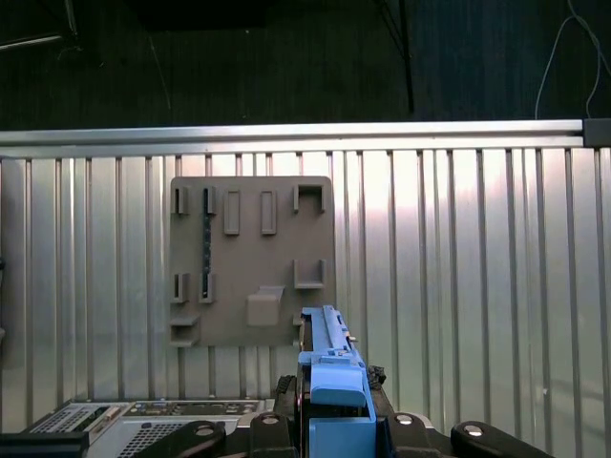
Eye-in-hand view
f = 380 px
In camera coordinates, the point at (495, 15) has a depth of 136 cm.
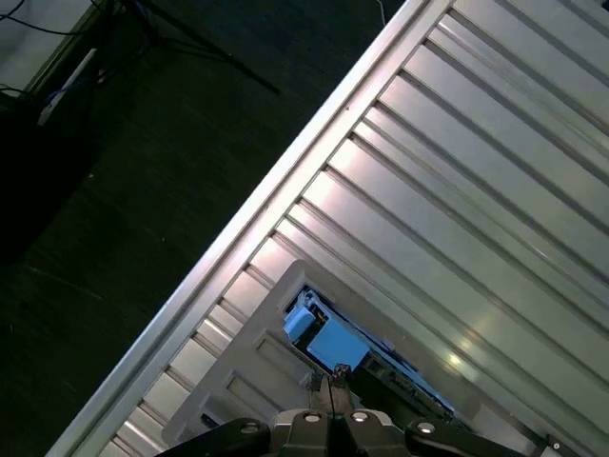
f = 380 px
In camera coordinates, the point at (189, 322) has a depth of 35 cm.
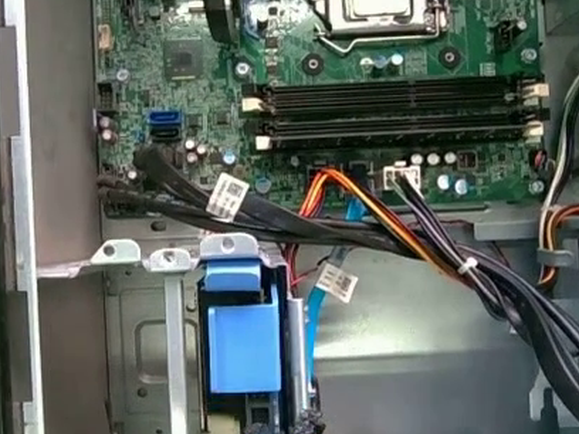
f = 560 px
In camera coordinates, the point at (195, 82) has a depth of 31 cm.
